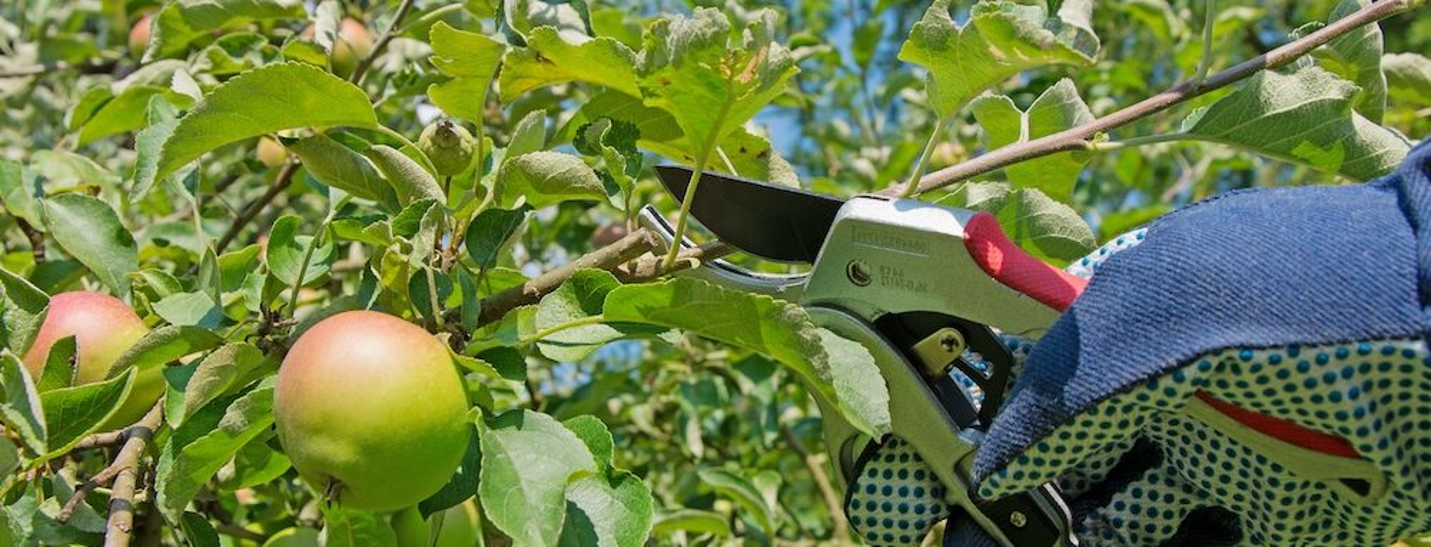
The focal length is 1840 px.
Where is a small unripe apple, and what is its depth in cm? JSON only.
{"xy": [371, 411], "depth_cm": 48.6}
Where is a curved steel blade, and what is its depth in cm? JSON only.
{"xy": [757, 214], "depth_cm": 54.7}
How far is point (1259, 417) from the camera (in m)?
0.479
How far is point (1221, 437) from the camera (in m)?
0.491
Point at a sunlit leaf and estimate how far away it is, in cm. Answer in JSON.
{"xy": [1302, 123], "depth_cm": 56.1}
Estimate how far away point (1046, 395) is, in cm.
47.9
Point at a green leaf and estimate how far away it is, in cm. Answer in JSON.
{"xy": [753, 335], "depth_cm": 49.3}
